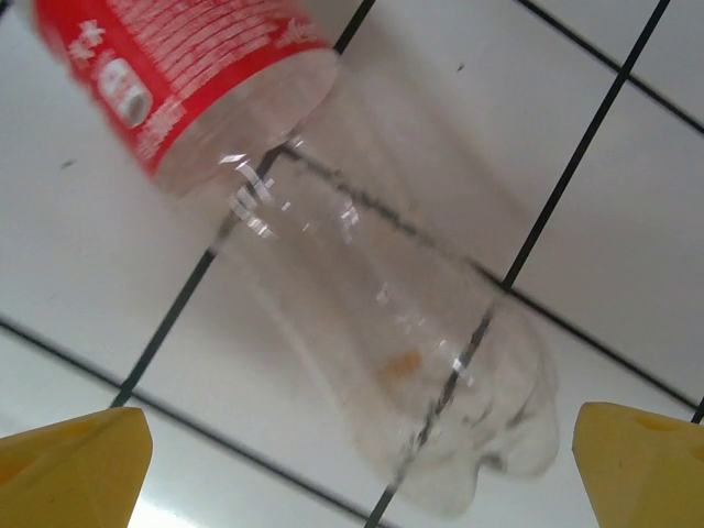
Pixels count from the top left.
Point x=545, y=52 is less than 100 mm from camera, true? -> no
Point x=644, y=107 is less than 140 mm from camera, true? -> no
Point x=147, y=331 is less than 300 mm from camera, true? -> yes
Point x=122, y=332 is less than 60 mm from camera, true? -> no
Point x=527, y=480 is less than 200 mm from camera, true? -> yes
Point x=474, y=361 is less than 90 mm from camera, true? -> no
